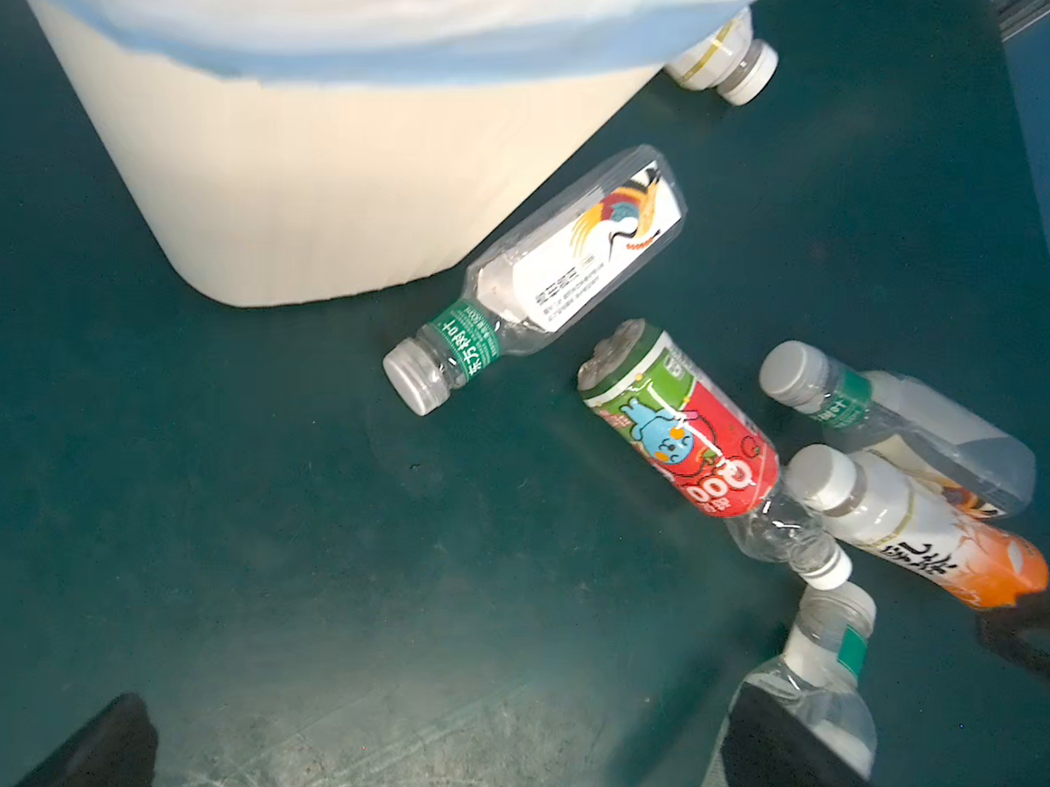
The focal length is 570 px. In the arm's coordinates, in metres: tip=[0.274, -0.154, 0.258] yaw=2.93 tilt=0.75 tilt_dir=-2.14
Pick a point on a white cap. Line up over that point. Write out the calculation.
White cap: pixel (411, 370)
Spot straight below the gripper: (307, 556)
Error right in the image ≈ 0.048 m
Error up in the image ≈ 0.093 m
Image right, in the arm's axes = (cos(yaw), sin(yaw)) = (cos(2.93), sin(2.93)) = (-0.978, 0.210)
Image up, in the arm's axes = (-sin(yaw), cos(yaw)) = (-0.210, -0.978)
Move = error right × image right + error up × image up = 0.048 × (-0.978, 0.210) + 0.093 × (-0.210, -0.978) = (-0.066, -0.081) m
Goal = tip + move = (0.274, -0.154) + (-0.066, -0.081) = (0.208, -0.235) m
Distance to move = √((-0.066)² + (-0.081)²) = 0.104 m
Lined up already (within 0.02 m)? 0.104 ≥ 0.02, so no
